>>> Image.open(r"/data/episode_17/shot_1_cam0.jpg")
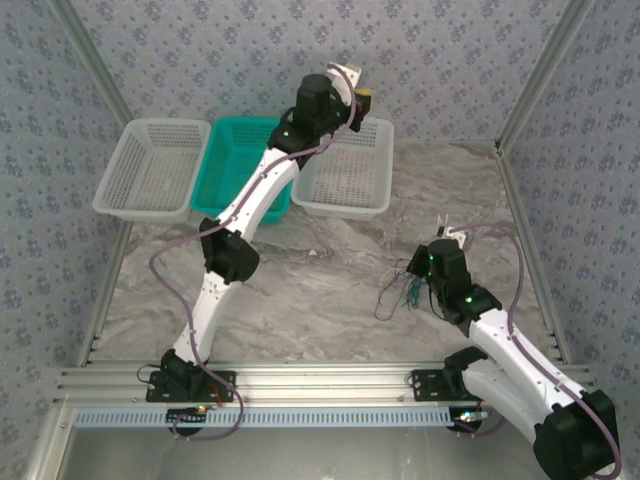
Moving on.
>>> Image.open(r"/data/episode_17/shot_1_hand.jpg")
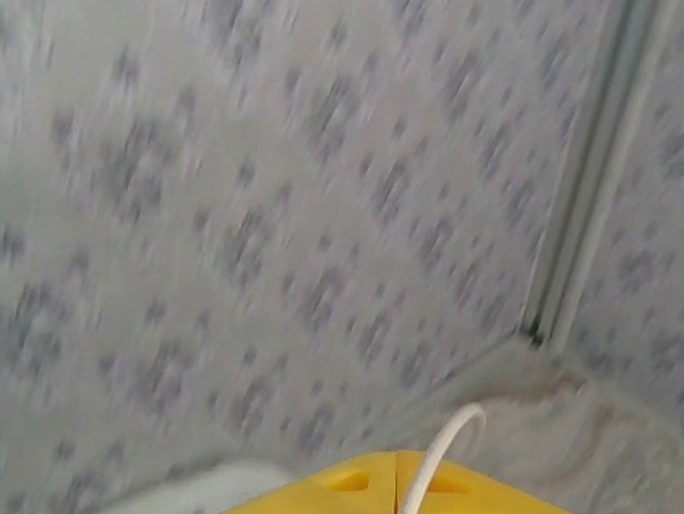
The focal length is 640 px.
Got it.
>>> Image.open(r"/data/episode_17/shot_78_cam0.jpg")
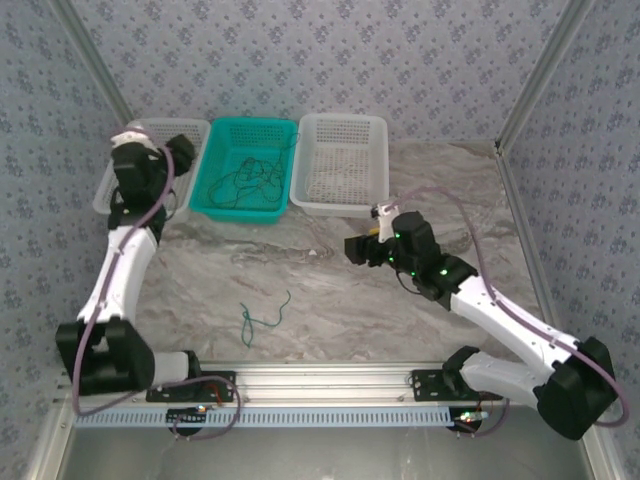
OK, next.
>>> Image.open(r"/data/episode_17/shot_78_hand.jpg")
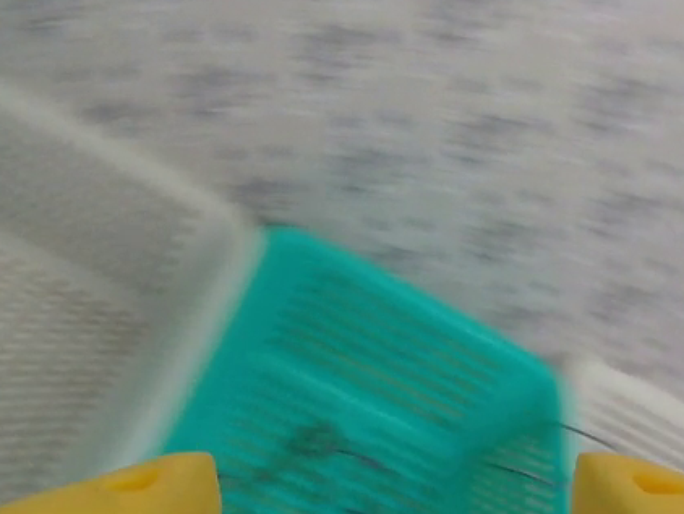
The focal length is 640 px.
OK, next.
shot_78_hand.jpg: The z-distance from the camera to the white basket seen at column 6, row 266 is 46 cm.
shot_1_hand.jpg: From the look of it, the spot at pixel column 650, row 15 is 50 cm from the camera.
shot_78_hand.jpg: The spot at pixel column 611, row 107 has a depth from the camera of 39 cm.
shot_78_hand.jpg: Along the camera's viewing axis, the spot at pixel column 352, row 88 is 41 cm out.
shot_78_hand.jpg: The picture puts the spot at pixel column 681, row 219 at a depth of 44 cm.
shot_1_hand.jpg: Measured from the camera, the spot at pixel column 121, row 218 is 30 cm away.
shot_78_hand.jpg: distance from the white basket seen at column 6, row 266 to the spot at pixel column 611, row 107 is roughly 43 cm
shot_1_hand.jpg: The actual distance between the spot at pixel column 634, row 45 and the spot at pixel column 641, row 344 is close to 30 cm.
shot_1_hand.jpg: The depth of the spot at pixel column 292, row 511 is 7 cm.
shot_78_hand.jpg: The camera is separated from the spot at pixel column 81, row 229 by 46 cm.
